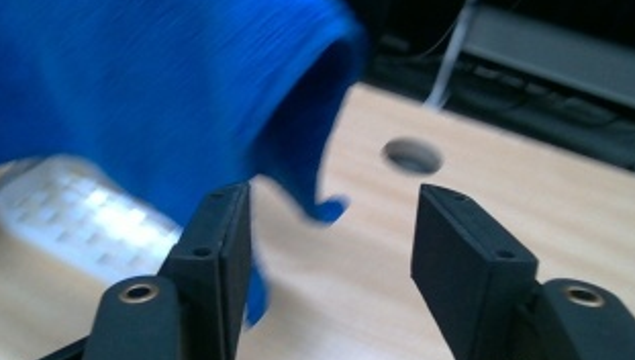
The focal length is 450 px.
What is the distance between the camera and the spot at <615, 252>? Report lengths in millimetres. 321 mm.
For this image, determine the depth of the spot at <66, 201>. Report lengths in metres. 0.271 m.
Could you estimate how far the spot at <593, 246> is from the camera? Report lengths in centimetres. 32.2 cm.
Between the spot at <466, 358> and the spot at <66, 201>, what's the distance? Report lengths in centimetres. 26.7 cm.
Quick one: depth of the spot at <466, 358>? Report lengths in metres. 0.079 m.
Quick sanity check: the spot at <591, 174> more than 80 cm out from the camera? No.
